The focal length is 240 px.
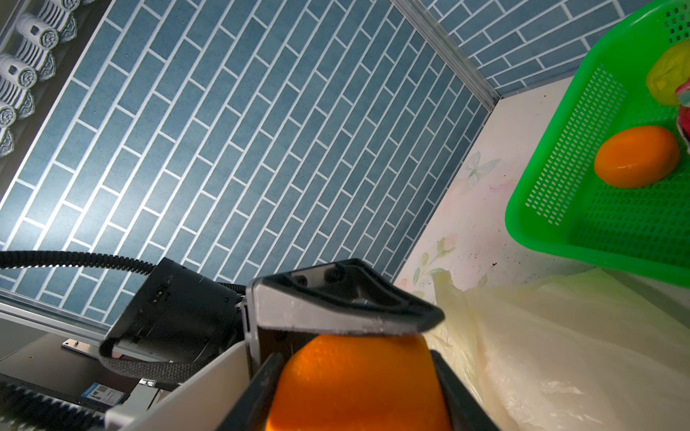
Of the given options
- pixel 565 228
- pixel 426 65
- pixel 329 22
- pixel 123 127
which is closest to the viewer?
pixel 565 228

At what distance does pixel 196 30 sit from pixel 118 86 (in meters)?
0.191

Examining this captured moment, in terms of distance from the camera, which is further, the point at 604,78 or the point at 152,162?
the point at 152,162

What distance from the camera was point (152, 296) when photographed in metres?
0.138

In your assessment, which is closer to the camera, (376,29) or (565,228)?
(565,228)

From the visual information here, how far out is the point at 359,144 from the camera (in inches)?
26.21

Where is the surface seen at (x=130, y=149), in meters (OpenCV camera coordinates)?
(-0.472, -0.154, 0.520)

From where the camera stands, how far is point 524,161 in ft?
1.712

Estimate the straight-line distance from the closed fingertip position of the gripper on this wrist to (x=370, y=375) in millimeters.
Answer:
22

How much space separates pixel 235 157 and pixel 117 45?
28.0 centimetres

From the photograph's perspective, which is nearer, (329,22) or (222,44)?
(222,44)

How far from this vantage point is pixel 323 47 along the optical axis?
0.597m

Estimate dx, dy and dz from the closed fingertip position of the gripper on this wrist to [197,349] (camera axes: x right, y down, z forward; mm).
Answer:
(-91, 19, 51)

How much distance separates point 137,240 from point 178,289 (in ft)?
1.825

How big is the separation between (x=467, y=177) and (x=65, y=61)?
900mm

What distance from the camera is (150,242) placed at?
0.561 metres

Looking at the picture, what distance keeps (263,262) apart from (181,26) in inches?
20.32

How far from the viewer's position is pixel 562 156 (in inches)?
14.87

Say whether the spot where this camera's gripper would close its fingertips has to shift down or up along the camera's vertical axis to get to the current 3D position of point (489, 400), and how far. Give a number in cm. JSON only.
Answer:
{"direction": "down", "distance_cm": 10.1}

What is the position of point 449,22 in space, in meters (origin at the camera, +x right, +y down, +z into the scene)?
(0.252, -0.488, 0.622)

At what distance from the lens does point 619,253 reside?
321mm

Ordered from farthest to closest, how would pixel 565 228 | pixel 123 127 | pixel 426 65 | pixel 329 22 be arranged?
pixel 426 65
pixel 329 22
pixel 123 127
pixel 565 228

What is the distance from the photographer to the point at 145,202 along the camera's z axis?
1.785ft

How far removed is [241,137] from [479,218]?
1.908ft

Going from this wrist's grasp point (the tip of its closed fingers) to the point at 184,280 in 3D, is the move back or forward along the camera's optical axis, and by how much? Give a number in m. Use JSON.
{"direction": "forward", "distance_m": 0.059}

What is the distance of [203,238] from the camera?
59.2cm

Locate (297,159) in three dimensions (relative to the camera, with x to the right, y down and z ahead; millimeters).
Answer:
(-137, -160, 624)
